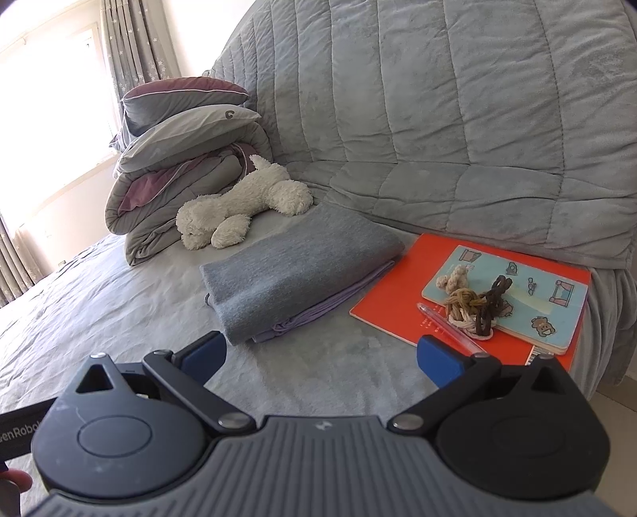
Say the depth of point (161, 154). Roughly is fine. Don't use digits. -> six hundred nineteen millimetres
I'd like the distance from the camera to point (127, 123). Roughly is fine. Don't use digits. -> six hundred sixty-nine millimetres
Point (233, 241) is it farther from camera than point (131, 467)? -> yes
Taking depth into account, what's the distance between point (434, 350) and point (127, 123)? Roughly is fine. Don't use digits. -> nine hundred fifty-four millimetres
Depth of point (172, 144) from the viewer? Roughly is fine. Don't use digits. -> six hundred twenty-four millimetres
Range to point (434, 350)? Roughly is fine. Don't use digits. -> one hundred nine millimetres
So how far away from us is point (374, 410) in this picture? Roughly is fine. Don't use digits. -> two hundred ten millimetres
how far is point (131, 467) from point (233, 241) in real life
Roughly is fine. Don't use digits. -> five hundred sixty-nine millimetres
